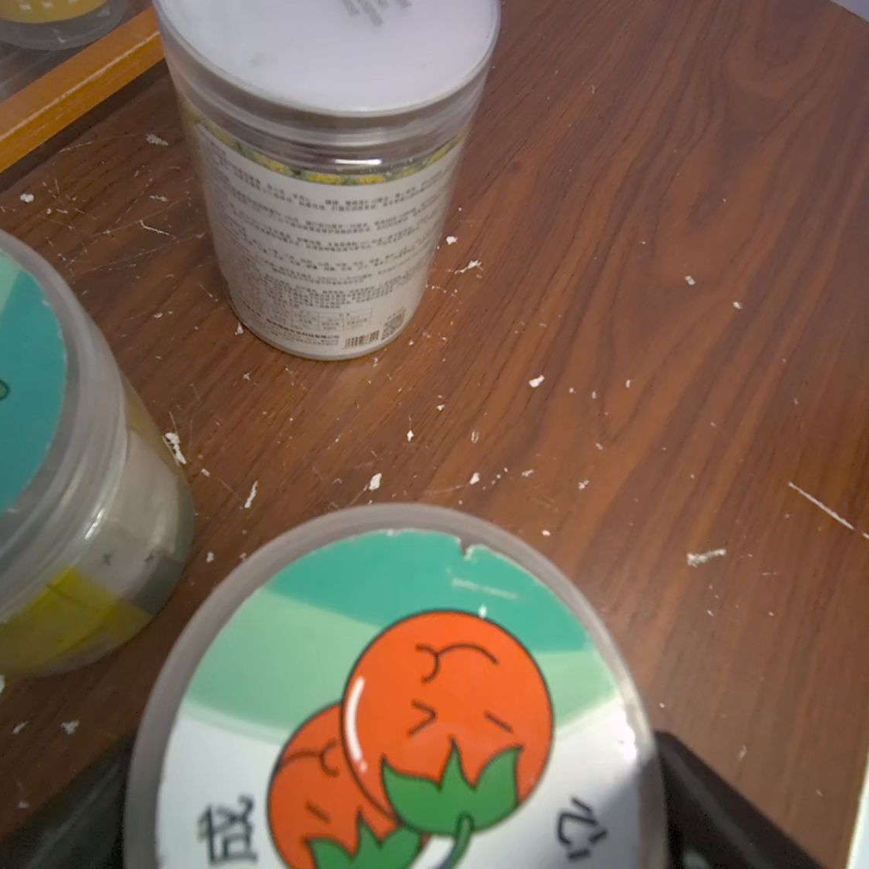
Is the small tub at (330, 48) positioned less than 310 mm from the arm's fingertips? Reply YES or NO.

YES

